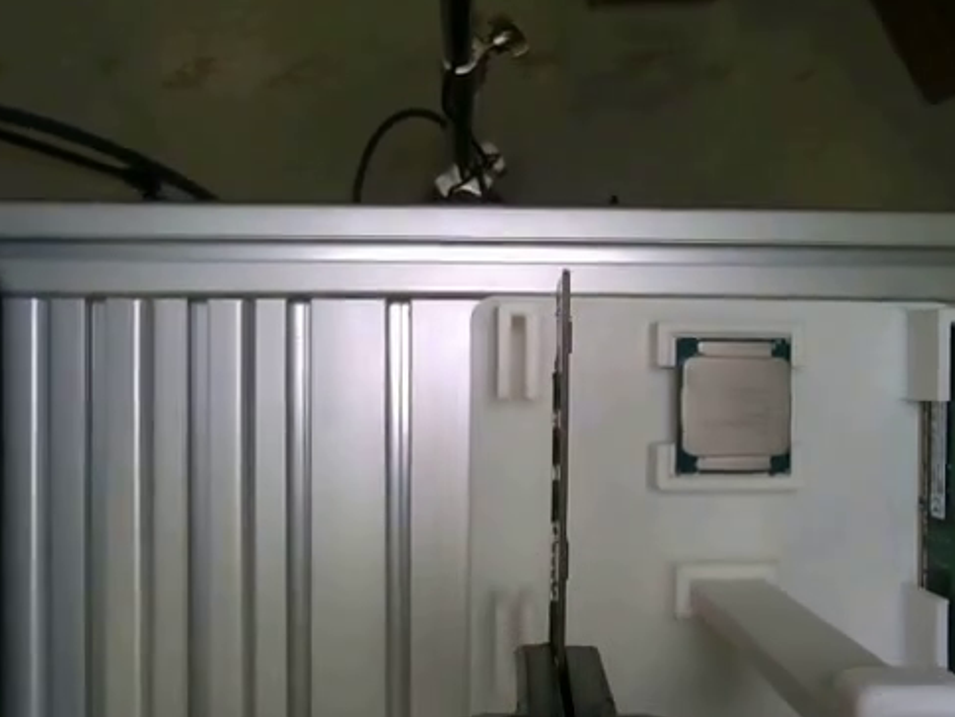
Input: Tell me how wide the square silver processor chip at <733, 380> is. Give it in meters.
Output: 0.042 m
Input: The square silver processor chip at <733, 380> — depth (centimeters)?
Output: 28.9 cm
